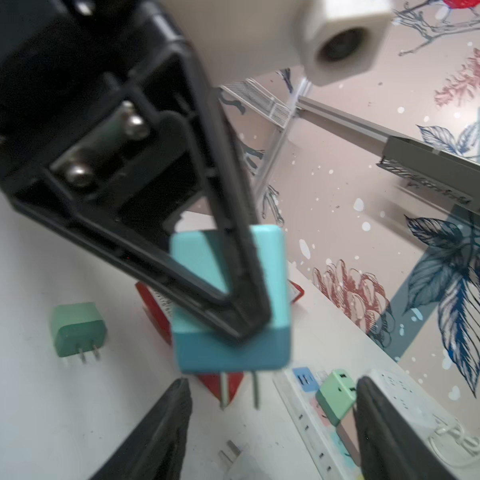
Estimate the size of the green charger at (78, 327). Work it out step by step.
Actual size ≈ 5.5 cm
Endpoints: (76, 303), (81, 358)
Size in the image = √((81 - 76)² + (358 - 303)²) = 55 px
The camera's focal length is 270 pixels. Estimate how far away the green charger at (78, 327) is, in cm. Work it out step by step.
Distance = focal length × actual size / size in the image = 270 × 5.5 / 55 = 27.0 cm
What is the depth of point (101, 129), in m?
0.074
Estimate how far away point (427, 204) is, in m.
0.645
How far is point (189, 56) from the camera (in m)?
0.072
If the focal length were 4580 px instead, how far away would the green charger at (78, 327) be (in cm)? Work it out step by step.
Distance = focal length × actual size / size in the image = 4580 × 5.5 / 55 = 458.0 cm
